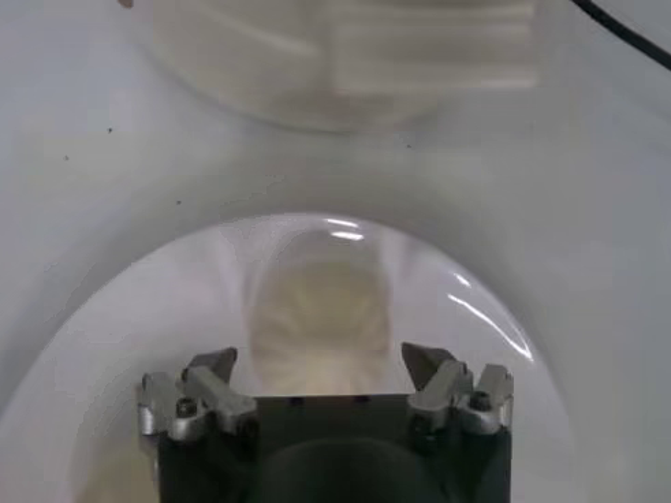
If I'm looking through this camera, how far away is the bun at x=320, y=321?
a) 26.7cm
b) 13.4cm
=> a
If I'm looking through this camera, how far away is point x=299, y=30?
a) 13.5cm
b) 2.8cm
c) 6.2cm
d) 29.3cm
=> d
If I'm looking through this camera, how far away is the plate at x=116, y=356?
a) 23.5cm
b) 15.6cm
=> a
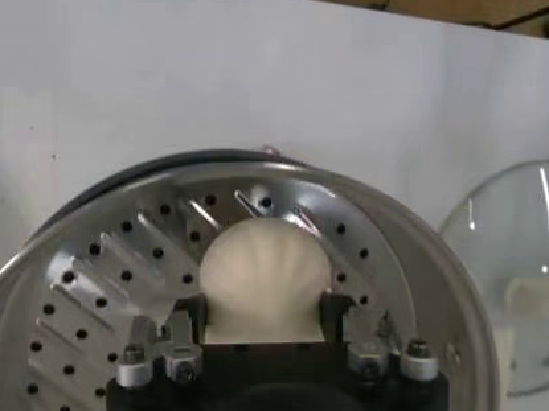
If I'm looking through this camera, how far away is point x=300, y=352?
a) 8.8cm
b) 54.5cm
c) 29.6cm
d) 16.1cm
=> d
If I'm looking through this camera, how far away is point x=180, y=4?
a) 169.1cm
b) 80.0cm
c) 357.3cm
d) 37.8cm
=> d
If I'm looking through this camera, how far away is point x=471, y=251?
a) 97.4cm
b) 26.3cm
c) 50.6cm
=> c
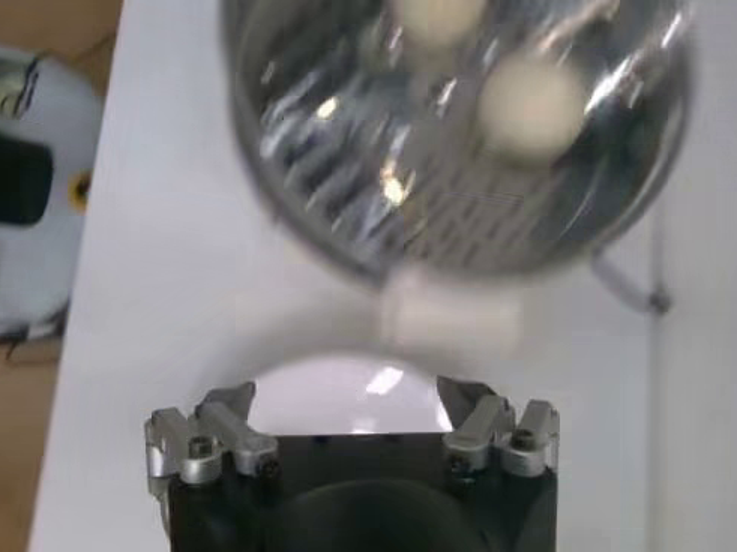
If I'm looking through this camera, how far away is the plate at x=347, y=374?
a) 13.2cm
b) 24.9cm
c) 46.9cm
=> c
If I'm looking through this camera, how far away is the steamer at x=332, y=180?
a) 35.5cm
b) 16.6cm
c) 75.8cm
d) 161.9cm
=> a
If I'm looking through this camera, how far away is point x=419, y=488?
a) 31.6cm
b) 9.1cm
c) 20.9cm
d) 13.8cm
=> d
